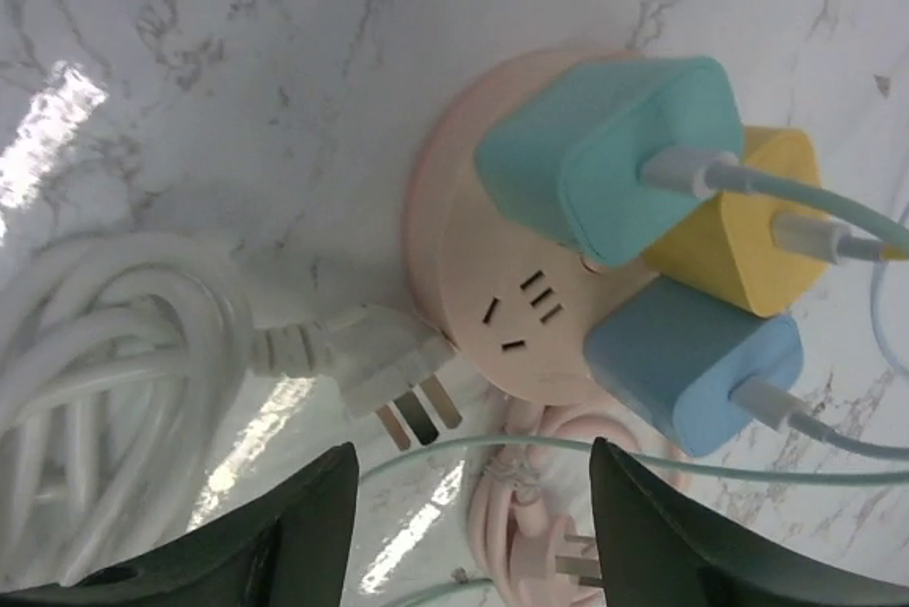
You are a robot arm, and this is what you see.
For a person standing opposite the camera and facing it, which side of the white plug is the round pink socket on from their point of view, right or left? Left
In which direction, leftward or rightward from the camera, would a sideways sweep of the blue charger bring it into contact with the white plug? Leftward
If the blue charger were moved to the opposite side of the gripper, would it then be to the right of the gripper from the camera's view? No
